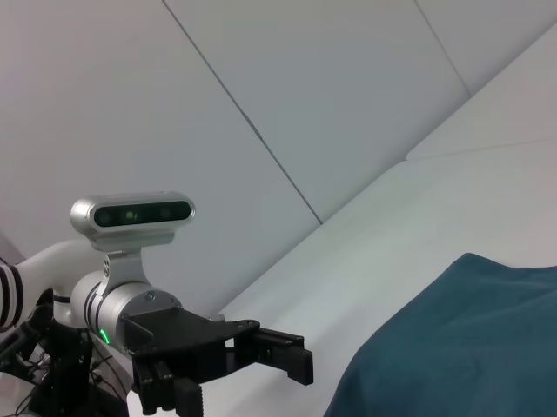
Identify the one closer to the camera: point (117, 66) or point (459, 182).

point (459, 182)

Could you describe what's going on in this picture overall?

A robot arm with a black gripper and a silver camera mounted on it reaches in from the left over a white surface. A piece of dark teal fabric lies at the lower right, and plain pale panels fill the background. The whole view is tilted.

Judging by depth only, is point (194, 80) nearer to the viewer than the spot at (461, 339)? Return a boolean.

false

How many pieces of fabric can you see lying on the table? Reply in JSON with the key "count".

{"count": 1}

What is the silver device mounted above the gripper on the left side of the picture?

A camera

